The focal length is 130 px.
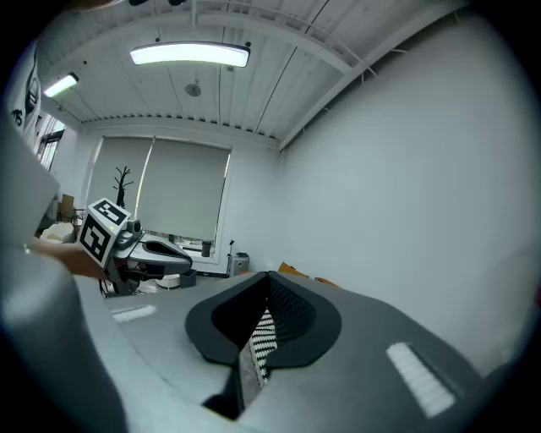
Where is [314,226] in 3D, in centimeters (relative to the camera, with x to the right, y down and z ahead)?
(51.4, 15.3, 140.9)

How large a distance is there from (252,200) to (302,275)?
66.54 inches

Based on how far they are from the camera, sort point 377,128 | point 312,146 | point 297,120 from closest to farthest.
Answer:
point 377,128, point 312,146, point 297,120

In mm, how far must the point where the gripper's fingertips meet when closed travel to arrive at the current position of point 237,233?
2424

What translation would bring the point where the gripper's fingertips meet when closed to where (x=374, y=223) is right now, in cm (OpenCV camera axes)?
(75.7, 2.5, 66.4)

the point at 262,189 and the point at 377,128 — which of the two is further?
the point at 262,189

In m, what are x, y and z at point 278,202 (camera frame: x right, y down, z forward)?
(0.171, -0.204, 2.512)

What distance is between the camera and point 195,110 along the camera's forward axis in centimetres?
177.8

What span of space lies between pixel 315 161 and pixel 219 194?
1883mm

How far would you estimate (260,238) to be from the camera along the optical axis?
2.544m

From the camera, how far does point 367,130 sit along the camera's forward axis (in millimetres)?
847

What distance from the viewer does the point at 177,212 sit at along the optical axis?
223.8 centimetres

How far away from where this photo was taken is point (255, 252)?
250.7 centimetres

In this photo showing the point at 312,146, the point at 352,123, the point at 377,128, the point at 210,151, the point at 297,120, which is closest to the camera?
the point at 377,128

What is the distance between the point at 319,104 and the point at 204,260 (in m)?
3.150

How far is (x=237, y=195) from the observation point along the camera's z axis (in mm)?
2441

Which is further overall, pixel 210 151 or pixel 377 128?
pixel 210 151

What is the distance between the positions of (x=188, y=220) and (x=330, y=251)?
8.206 ft

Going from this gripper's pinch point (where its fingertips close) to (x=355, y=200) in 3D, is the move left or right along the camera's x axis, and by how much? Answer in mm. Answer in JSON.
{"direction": "right", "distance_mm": 726}

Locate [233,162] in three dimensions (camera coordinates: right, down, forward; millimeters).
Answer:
(-728, -1009, 2430)

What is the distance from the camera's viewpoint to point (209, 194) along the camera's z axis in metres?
2.416

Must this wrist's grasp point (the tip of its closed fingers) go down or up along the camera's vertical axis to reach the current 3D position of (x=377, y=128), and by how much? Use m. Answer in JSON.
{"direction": "up", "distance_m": 0.741}

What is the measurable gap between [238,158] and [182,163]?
3.944 feet

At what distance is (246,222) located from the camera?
2.476m

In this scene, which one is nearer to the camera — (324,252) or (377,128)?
(377,128)

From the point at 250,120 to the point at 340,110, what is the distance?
1.594m

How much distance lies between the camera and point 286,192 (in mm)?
2225
